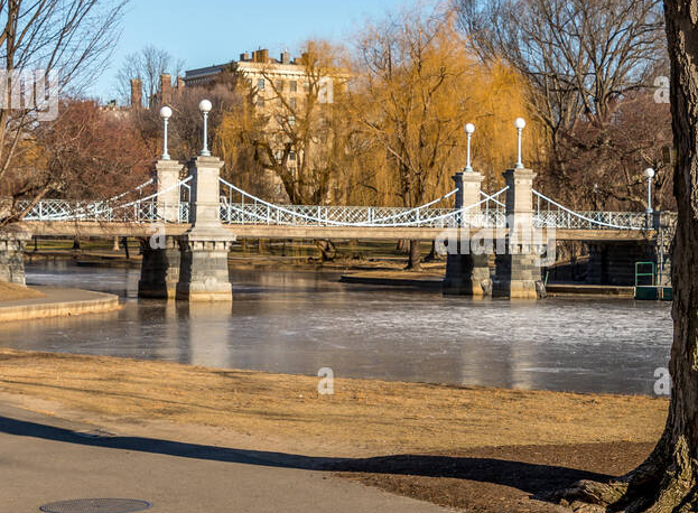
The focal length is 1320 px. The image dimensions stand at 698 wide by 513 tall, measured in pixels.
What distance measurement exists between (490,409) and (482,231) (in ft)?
150

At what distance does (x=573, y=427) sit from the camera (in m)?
14.7

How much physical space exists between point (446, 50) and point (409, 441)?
194ft

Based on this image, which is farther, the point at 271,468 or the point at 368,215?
the point at 368,215

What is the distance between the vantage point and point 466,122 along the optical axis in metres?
69.9

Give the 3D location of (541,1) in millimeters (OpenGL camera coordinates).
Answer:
(10894, 14433, -74315)

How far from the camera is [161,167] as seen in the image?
2485 inches

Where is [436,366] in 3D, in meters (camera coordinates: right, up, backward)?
(1.72, -2.17, -25.89)

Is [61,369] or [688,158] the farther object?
[61,369]

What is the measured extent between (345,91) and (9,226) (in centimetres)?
2749

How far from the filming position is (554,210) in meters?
75.2

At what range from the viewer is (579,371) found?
25.2 meters

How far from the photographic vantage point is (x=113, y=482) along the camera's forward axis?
1016 centimetres

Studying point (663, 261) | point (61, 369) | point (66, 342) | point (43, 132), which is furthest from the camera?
point (663, 261)

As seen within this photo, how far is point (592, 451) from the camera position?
463 inches

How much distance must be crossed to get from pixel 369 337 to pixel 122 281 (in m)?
35.9

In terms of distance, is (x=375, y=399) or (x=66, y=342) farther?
(x=66, y=342)

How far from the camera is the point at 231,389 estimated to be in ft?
61.5

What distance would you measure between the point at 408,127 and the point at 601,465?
61.0m

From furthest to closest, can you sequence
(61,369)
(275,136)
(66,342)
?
1. (275,136)
2. (66,342)
3. (61,369)

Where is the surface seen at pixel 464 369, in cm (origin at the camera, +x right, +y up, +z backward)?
(224, -219, -2555)

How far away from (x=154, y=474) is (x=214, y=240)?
150ft

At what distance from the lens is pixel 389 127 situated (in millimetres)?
71952
